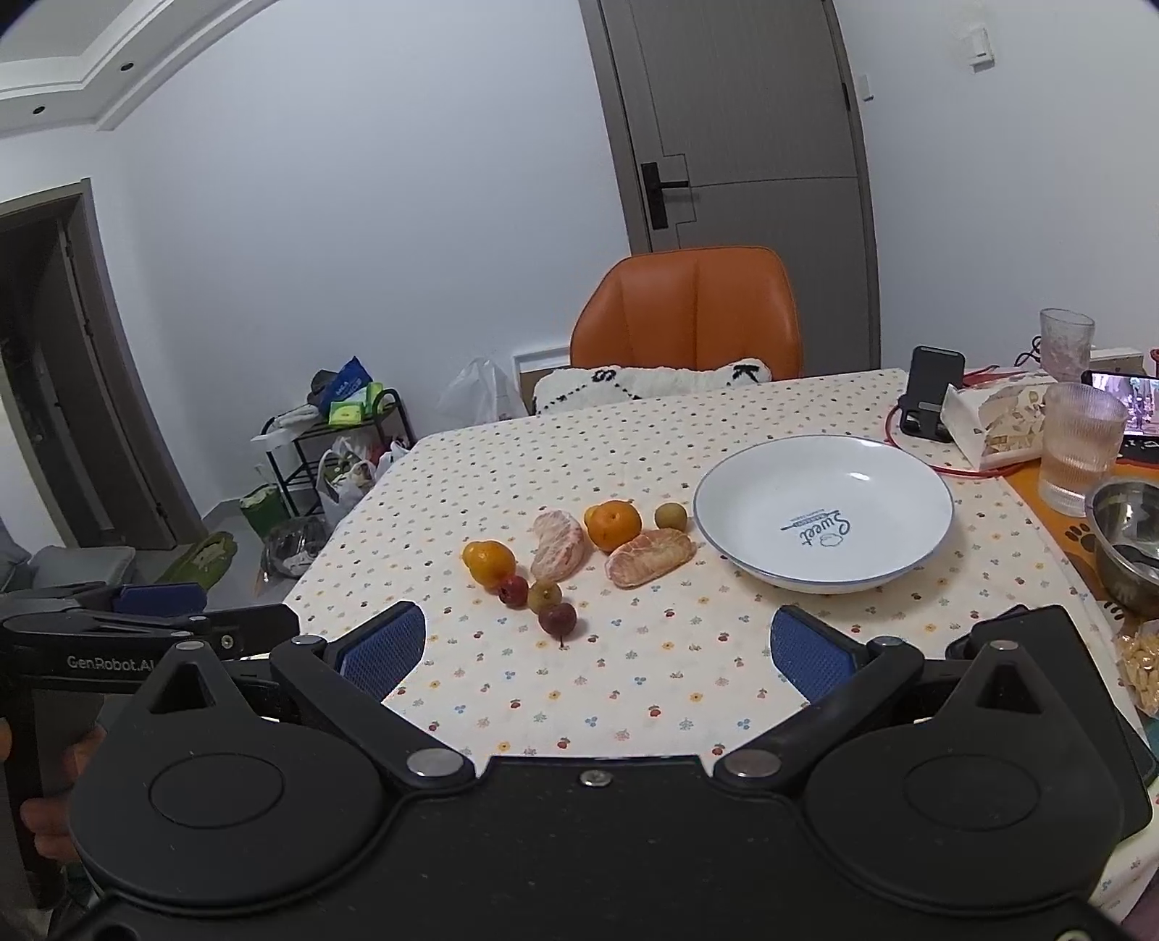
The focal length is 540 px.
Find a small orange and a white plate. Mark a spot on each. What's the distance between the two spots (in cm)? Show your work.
Small orange: at (613, 524), depth ≈ 42.9 cm
White plate: at (818, 514), depth ≈ 42.5 cm
Gap in the image plane ≈ 17.1 cm
Depth gap = 42.9 − 42.5 = 0.4 cm
Distance = √(gap in the image plane² + depth gap²) = √(17.1² + 0.4²) = 17.1 cm
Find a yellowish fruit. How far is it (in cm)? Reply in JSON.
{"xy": [670, 517], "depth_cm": 44.6}
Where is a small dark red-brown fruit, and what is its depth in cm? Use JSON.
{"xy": [513, 589], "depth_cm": 40.2}
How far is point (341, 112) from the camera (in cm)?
154.2
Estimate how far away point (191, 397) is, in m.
2.167
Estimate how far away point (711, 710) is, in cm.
29.0
